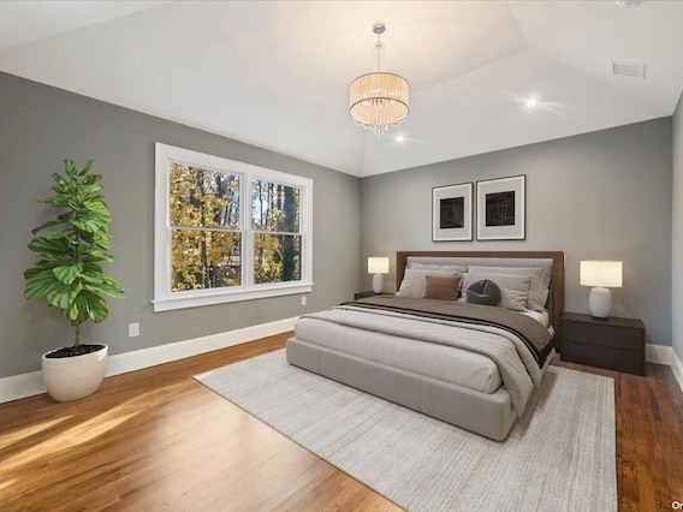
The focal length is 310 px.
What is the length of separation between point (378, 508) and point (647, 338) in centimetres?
361

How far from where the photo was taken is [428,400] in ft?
7.14

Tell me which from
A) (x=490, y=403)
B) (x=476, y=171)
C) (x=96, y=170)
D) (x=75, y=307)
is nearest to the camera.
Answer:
(x=490, y=403)

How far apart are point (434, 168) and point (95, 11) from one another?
13.7 feet

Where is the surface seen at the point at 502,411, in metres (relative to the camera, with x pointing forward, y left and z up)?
(1.86, -0.98, -0.94)

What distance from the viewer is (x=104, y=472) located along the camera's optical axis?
1770mm

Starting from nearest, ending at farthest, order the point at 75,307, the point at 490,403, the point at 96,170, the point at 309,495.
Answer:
the point at 309,495 → the point at 490,403 → the point at 75,307 → the point at 96,170

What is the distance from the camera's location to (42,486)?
168 cm

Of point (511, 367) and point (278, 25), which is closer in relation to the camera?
point (511, 367)

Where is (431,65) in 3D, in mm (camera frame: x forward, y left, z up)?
(3310, -966, 2036)

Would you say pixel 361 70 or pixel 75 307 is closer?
pixel 75 307

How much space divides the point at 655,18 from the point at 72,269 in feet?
14.8

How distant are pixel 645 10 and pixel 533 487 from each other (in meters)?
2.93

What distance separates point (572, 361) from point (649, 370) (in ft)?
2.12

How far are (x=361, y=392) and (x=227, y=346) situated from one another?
2.10m

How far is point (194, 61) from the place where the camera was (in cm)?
298

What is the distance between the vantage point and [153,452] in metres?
1.93

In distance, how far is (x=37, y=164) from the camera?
109 inches

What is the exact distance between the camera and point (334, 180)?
17.8 feet

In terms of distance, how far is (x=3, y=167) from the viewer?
2.62 m

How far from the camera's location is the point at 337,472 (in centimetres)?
170

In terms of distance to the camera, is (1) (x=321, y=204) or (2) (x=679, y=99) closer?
(2) (x=679, y=99)

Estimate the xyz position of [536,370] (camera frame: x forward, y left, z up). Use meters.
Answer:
(2.26, -1.45, -0.85)
